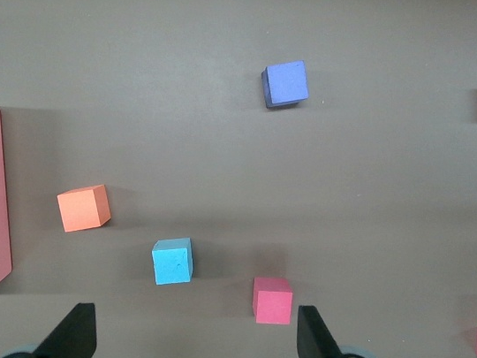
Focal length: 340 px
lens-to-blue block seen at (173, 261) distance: 564 millimeters
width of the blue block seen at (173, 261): 63 millimeters
